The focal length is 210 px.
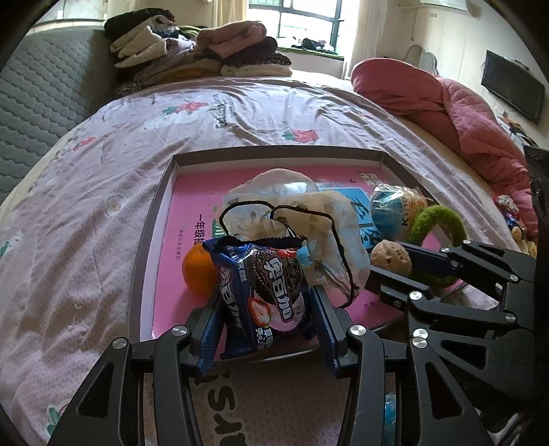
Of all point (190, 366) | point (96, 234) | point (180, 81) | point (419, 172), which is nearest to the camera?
point (190, 366)

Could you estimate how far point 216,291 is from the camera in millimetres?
106

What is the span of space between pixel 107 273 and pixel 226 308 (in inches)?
5.08

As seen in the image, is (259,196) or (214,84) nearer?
(259,196)

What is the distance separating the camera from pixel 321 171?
0.262 meters

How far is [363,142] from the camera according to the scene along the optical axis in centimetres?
35.5

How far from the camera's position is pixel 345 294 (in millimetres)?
118

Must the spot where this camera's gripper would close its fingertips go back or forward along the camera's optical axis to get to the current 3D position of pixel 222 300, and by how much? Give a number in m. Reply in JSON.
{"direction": "back", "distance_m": 0.029}

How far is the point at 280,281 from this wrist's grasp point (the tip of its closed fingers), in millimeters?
27

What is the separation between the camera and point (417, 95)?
51.5 centimetres

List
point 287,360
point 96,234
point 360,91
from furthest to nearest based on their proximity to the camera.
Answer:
1. point 360,91
2. point 96,234
3. point 287,360

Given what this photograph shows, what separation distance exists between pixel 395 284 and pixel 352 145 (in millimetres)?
307

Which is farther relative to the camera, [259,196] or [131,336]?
[259,196]

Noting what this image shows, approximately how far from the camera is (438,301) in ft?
0.285

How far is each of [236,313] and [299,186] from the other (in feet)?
0.300

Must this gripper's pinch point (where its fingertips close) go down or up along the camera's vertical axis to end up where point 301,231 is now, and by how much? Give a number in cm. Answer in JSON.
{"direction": "up", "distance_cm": 3.7}

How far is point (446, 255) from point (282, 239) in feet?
0.387

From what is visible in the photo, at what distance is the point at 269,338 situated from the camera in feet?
0.301

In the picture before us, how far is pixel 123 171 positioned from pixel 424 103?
91.1cm

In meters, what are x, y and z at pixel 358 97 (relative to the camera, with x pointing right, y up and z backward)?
(0.283, 0.451, -0.543)

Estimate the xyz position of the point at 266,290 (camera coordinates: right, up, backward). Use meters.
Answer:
(-0.002, -0.027, -0.101)

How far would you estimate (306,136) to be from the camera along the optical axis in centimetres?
34.4

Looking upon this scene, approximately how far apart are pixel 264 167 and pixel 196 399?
249 millimetres

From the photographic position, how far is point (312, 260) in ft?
0.404

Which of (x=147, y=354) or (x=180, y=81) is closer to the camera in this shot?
(x=147, y=354)

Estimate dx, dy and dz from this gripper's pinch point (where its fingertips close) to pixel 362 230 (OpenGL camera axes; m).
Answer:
(0.090, 0.040, -0.066)

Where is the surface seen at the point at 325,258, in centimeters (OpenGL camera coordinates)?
(3.2, -1.3, -12.2)
